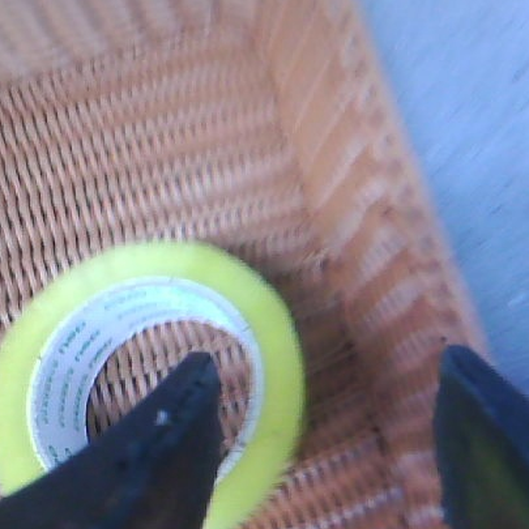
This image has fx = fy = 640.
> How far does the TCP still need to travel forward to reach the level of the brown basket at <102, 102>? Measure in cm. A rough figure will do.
21cm
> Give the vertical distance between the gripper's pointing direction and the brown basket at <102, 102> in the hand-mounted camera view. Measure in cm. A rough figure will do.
up: 3cm
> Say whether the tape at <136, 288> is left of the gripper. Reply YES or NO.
YES
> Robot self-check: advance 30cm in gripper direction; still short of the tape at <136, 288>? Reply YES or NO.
NO
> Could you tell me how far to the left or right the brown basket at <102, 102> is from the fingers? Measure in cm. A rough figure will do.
left: 10cm
